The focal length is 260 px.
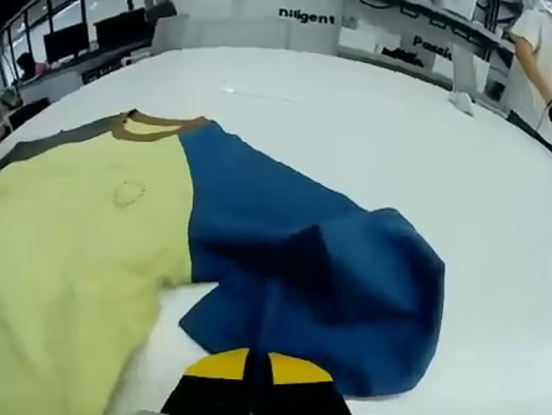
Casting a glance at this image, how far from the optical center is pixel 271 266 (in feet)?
0.454

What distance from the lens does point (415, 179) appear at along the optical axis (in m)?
0.242

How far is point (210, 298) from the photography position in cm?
13.2

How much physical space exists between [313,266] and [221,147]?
6.61 inches

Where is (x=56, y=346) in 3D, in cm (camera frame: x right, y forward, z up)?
(-12.5, 9.3, -7.7)

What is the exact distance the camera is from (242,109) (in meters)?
0.339

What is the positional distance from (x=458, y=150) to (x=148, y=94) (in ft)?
1.750

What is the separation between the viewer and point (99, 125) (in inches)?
12.05

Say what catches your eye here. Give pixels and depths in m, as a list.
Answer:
- brown collar (148,125): 0.295 m

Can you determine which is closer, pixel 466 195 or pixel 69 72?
pixel 466 195

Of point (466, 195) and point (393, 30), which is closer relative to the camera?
point (466, 195)

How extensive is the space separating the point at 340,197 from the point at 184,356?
0.521 ft

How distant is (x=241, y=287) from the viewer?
136 millimetres

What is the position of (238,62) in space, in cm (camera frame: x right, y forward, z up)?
(-8.9, 61.3, 38.9)

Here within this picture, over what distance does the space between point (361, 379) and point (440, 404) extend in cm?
5.5

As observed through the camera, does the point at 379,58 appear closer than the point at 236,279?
No

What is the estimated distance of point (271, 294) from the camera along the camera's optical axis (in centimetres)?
13.0

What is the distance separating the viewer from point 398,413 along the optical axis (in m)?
0.089
